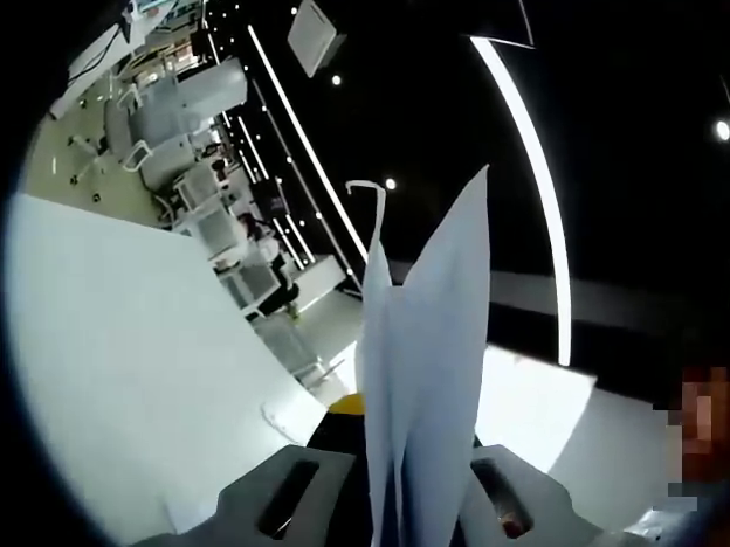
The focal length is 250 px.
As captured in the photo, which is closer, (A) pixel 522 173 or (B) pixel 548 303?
(A) pixel 522 173

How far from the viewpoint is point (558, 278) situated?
152.3cm

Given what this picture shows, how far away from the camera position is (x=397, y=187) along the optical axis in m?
3.19

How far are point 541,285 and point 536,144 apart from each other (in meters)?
1.57

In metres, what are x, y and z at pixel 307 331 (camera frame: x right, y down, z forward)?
(-1.505, 1.477, 6.120)

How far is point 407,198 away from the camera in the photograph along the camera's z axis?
314.3 centimetres

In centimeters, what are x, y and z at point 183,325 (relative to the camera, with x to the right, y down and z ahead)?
(-32.9, 9.1, 34.6)

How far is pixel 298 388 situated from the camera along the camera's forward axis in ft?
3.14

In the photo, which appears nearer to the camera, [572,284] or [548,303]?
[572,284]

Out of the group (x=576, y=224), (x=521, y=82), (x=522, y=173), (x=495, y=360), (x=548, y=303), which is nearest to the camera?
(x=521, y=82)

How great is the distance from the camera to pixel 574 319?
187.8 centimetres

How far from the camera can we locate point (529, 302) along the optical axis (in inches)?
92.07

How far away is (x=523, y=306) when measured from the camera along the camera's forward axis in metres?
2.45

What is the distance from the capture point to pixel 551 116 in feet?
4.00

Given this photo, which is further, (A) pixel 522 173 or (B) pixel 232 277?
(B) pixel 232 277

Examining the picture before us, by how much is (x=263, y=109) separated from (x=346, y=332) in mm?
5612

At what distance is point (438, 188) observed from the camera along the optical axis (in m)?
2.66

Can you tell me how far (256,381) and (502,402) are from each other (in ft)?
9.18

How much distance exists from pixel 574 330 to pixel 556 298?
470 millimetres

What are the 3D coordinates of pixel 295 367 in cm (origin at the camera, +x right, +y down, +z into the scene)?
(-35.3, 46.3, 113.0)

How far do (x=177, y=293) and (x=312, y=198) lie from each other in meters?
5.26

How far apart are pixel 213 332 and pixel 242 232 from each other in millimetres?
1836

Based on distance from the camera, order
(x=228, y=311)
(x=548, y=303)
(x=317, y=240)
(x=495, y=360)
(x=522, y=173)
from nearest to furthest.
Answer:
(x=228, y=311), (x=522, y=173), (x=548, y=303), (x=495, y=360), (x=317, y=240)
